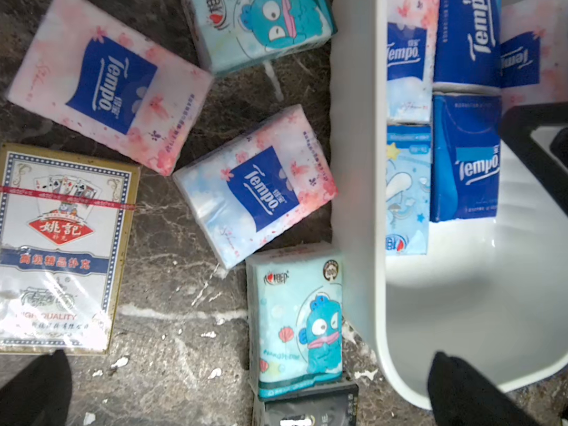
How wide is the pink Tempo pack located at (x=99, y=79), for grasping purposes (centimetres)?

around 4.8cm

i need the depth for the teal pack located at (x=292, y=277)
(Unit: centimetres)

around 18.9cm

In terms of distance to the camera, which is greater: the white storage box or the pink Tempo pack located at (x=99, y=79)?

the white storage box

